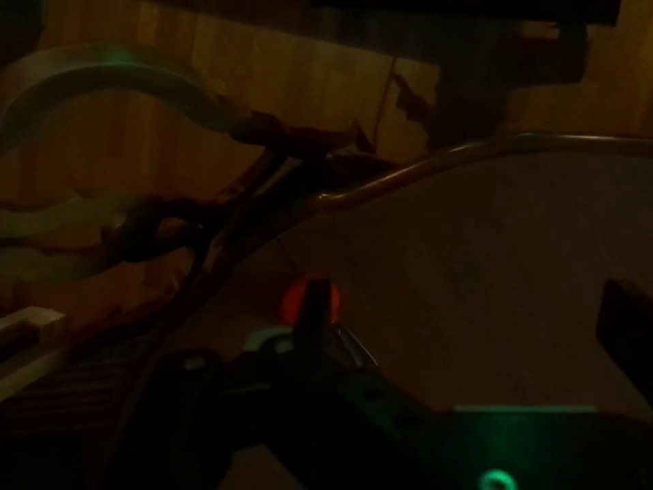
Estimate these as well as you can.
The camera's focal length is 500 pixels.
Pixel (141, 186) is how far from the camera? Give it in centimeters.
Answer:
Depth: 144.2 cm.
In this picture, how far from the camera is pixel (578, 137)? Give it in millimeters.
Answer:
It's roughly 424 mm from the lens.
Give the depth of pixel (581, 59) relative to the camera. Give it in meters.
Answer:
It's roughly 1.069 m from the lens.
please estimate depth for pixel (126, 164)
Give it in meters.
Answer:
Maybe 1.435 m.
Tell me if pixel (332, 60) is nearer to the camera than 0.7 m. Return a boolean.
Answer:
false
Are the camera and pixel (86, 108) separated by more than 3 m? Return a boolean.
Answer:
false
